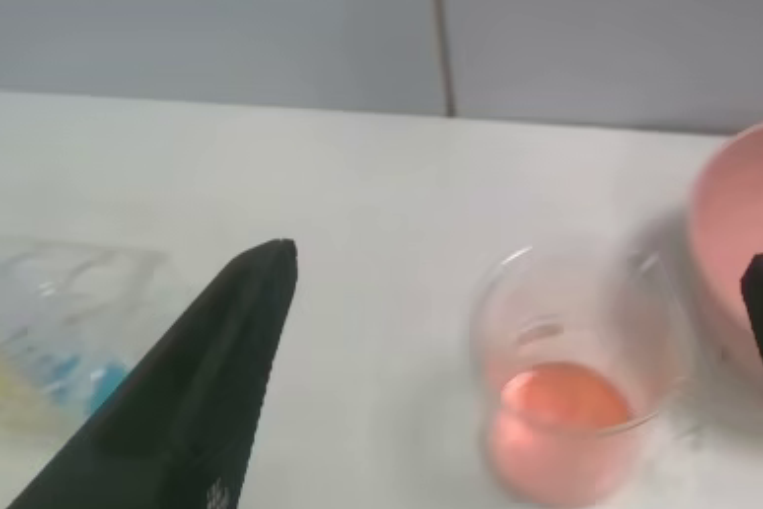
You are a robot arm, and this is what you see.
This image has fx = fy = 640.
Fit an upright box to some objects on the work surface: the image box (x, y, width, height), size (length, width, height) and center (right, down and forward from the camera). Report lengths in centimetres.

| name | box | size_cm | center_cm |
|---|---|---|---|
| clear glass cup | [471, 243, 223, 266] | [14.1, 11.1, 4.1] | [10.1, 4.3, 30.2] |

